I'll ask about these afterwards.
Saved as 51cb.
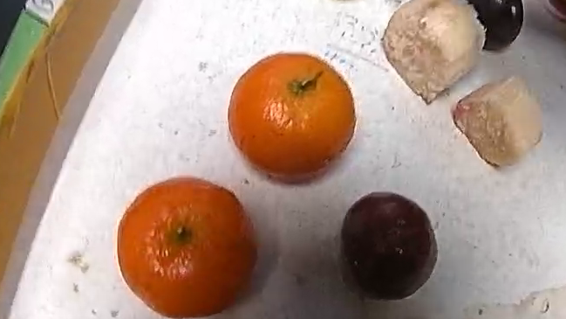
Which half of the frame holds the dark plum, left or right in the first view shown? right
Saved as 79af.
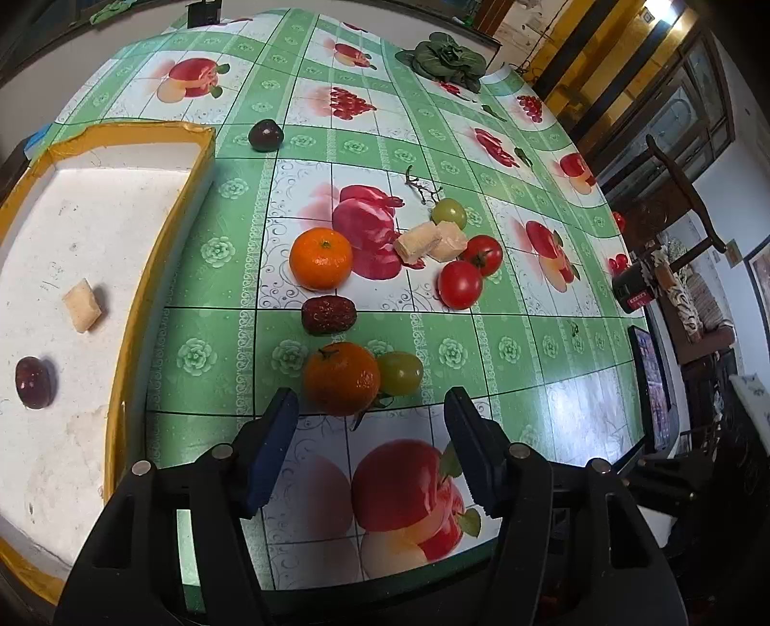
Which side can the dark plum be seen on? left
